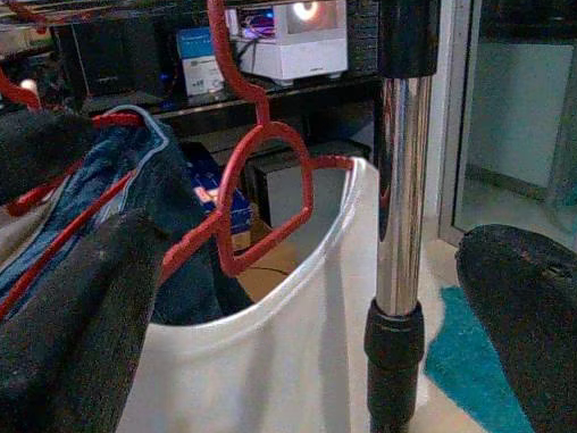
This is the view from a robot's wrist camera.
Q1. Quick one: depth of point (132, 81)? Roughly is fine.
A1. ~39 inches

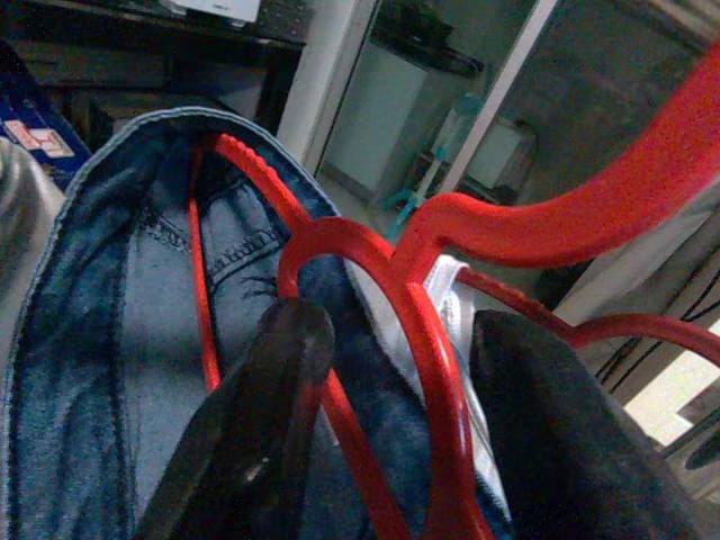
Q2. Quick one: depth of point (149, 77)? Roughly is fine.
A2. ~41 inches

